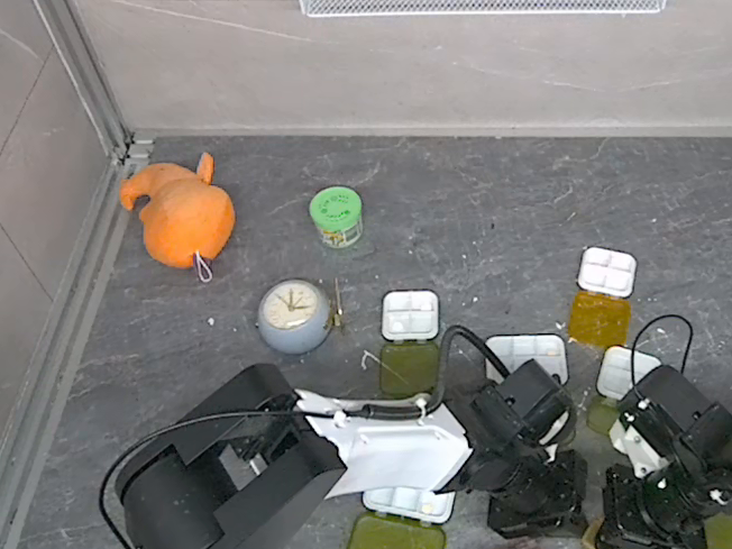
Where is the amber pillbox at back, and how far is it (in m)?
(600, 311), 1.040 m
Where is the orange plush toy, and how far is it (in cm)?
(186, 217), 103.0 cm
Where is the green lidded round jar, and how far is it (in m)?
(336, 211), 1.078 m
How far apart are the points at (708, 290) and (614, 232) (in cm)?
14.5
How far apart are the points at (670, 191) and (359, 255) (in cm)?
44.9
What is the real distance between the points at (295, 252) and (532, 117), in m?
0.41
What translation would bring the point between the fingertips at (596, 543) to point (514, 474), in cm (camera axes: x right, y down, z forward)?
-8.7, -9.5, -7.4
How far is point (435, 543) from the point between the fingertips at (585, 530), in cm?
15.8
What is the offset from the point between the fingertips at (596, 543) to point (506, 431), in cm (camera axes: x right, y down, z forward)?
-9.6, -14.3, -10.7
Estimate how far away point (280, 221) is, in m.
1.13
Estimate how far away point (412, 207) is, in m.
1.15
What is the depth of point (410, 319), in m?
1.01
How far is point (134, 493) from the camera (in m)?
0.50
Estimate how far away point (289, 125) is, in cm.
126.5
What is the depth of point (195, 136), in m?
1.24
